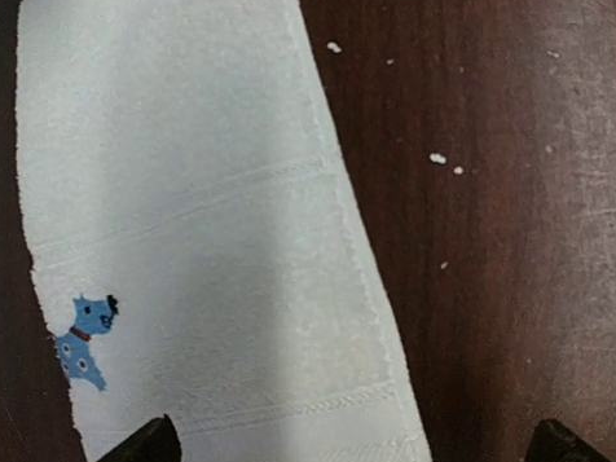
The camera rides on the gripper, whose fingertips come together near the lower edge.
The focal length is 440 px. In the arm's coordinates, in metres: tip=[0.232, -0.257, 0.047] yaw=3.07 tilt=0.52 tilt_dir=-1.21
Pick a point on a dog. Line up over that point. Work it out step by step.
Dog: at (95, 315)
Spot straight below the gripper: (374, 412)
Gap right in the image ≈ -0.098 m
Gap up in the image ≈ 0.022 m
Image right, in the arm's axes = (cos(yaw), sin(yaw)) = (cos(3.07), sin(3.07)) = (-0.997, 0.072)
Image up, in the arm's axes = (-sin(yaw), cos(yaw)) = (-0.072, -0.997)
Move = gap right * image right + gap up * image up = -0.098 * (-0.997, 0.072) + 0.022 * (-0.072, -0.997) = (0.096, -0.029) m
New position = tip + move = (0.232, -0.257) + (0.096, -0.029) = (0.328, -0.286) m
Distance to move = sqrt(0.096^2 + (-0.029)^2) = 0.100 m
Lined up already (within 0.02 m)? 0.100 >= 0.02, so no
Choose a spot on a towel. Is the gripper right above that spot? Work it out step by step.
Towel: at (212, 297)
Spot straight below the gripper: (374, 412)
Gap right in the image ≈ -0.050 m
Gap up in the image ≈ 0.031 m
Image right, in the arm's axes = (cos(yaw), sin(yaw)) = (cos(3.07), sin(3.07)) = (-0.997, 0.072)
Image up, in the arm's axes = (-sin(yaw), cos(yaw)) = (-0.072, -0.997)
Move = gap right * image right + gap up * image up = -0.050 * (-0.997, 0.072) + 0.031 * (-0.072, -0.997) = (0.048, -0.035) m
New position = tip + move = (0.232, -0.257) + (0.048, -0.035) = (0.280, -0.292) m
Distance to move = sqrt(0.048^2 + (-0.035)^2) = 0.059 m
Lined up (within 0.02 m)? 0.059 >= 0.02, so no
